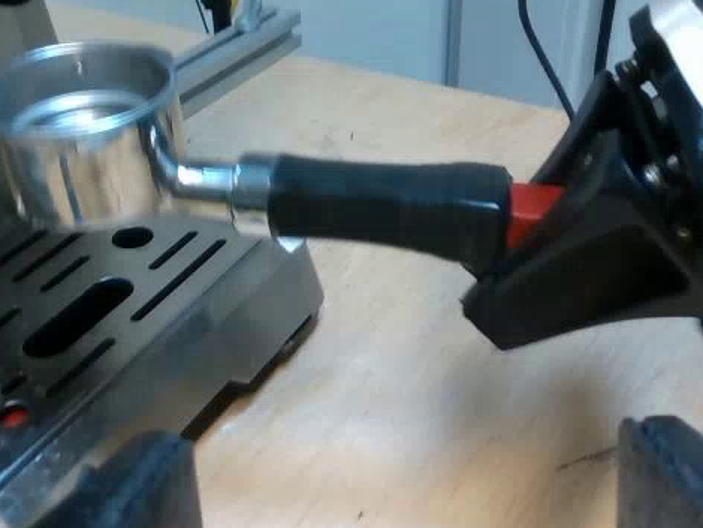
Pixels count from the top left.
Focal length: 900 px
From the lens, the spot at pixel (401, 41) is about 1510 millimeters away.
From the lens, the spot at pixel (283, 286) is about 416 millimeters away.
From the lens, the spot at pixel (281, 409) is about 410 millimeters away.
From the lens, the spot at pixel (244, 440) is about 394 millimeters away.
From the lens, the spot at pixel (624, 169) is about 222 millimeters away.
